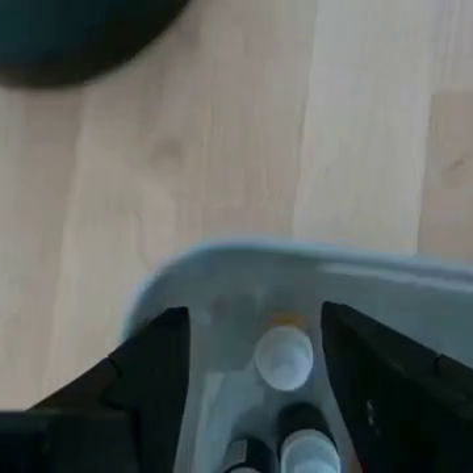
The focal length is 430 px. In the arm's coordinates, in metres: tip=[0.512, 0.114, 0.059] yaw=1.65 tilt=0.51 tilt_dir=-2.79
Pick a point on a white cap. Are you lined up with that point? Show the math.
White cap: pixel (308, 451)
Going straight down, the gripper lands at: (262, 310)
Gap right in the image ~ 0.014 m
Gap up in the image ~ -0.040 m
Image right, in the arm's axes = (cos(yaw), sin(yaw)) = (cos(1.65), sin(1.65)) = (-0.079, 0.997)
Image up, in the arm's axes = (-sin(yaw), cos(yaw)) = (-0.997, -0.079)
Move = gap right * image right + gap up * image up = 0.014 * (-0.079, 0.997) + (-0.040) * (-0.997, -0.079) = (0.039, 0.017) m
Goal = tip + move = (0.512, 0.114) + (0.039, 0.017) = (0.551, 0.131) m
Length of the move = sqrt(0.039**2 + 0.017**2) = 0.043 m
Lined up (within 0.02 m)? 0.043 >= 0.02, so no
